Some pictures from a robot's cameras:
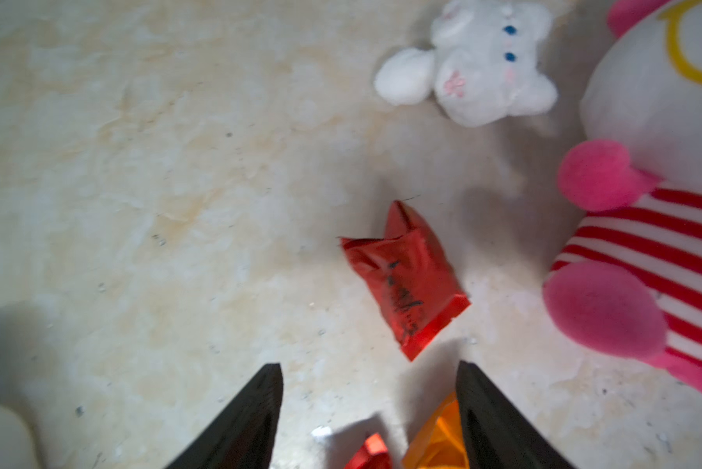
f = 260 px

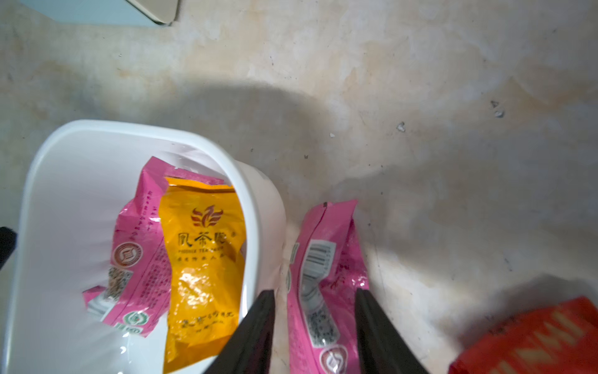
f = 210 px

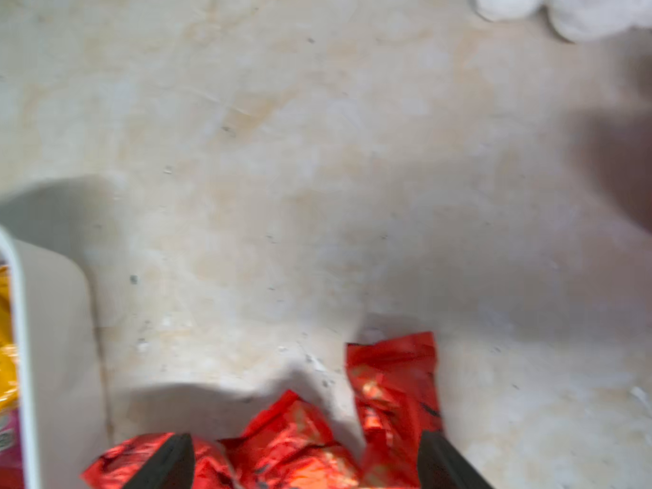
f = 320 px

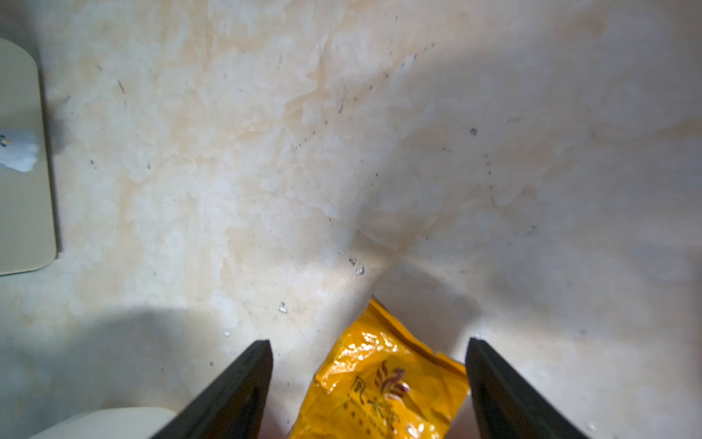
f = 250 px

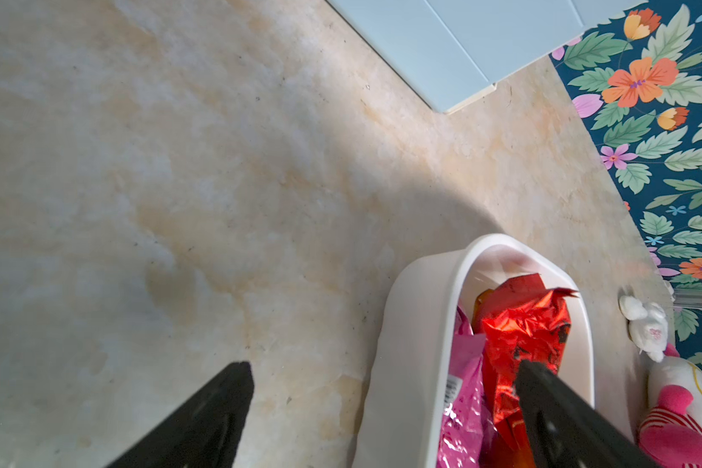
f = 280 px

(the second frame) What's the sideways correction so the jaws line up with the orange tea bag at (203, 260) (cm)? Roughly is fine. left by 5
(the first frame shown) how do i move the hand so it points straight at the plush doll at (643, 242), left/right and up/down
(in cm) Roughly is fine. right by 14 / up by 3
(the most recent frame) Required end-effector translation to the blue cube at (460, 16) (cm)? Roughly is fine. right by 4 / up by 11 / forward by 13
